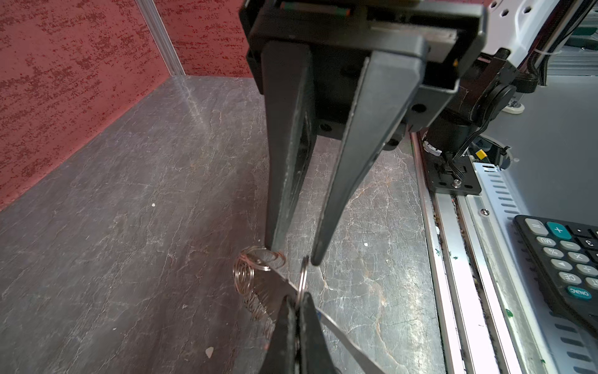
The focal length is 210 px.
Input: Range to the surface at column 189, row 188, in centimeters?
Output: Approximately 37.3 centimeters
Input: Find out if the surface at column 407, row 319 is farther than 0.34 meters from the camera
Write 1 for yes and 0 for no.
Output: 0
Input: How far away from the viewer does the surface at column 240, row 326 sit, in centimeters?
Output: Approximately 23.5 centimeters
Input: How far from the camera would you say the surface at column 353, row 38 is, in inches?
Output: Approximately 3.2 inches
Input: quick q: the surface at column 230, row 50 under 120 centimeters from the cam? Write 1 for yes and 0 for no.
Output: 1
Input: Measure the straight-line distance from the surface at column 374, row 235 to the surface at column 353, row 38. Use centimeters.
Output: Approximately 25.5 centimeters
